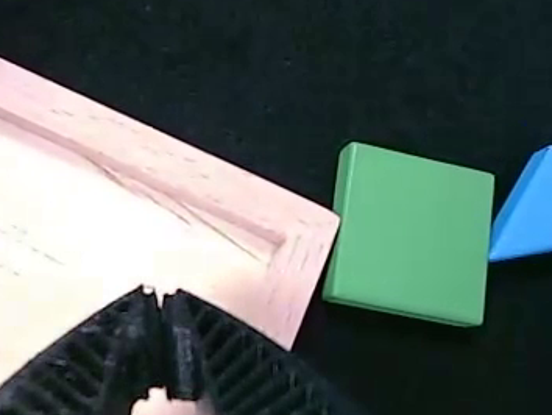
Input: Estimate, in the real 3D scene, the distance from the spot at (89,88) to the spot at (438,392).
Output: Measured point to point, the spot at (89,88) and the spot at (438,392) are 10.5 centimeters apart.
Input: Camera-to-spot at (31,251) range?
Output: The z-distance from the camera to the spot at (31,251) is 14.5 centimeters.
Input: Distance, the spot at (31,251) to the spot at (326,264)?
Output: A straight line from the spot at (31,251) to the spot at (326,264) would be 6.5 centimeters long.
